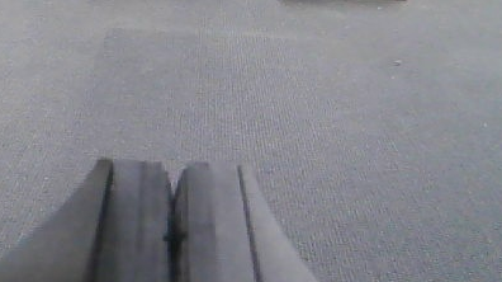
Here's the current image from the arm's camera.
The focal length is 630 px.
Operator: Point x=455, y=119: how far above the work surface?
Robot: 0.000m.
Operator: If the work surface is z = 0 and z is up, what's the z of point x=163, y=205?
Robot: 0.143m.
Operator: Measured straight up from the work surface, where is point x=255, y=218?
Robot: 0.144m.
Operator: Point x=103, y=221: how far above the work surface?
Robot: 0.144m.
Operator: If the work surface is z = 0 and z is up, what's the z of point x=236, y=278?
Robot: 0.146m.
